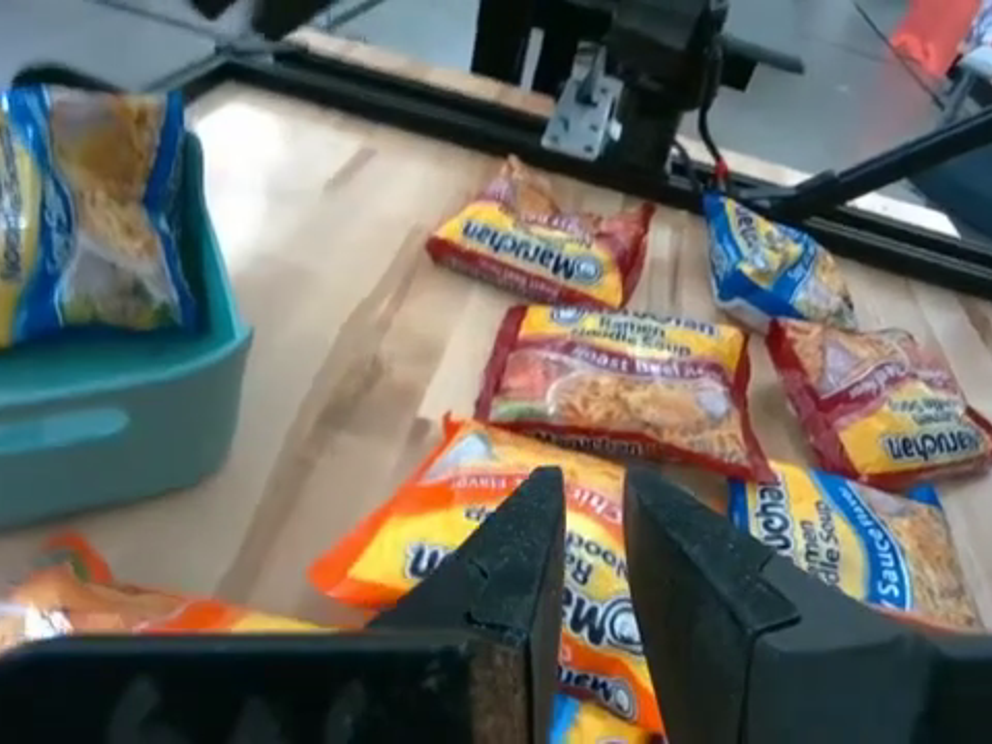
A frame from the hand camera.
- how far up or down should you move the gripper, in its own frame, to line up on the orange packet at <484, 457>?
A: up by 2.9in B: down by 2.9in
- B: down by 2.9in
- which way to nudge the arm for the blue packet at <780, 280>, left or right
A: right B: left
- A: right
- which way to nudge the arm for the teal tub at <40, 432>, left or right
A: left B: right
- A: left
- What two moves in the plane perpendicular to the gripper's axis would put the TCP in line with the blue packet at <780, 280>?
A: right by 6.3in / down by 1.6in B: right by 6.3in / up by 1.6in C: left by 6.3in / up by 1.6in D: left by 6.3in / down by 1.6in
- A: right by 6.3in / down by 1.6in
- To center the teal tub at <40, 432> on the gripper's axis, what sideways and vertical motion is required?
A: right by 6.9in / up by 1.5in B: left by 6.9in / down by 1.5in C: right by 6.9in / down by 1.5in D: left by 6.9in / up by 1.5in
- B: left by 6.9in / down by 1.5in
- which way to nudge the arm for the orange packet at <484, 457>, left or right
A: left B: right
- A: left
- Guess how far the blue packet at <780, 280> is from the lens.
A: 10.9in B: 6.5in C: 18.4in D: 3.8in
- C: 18.4in
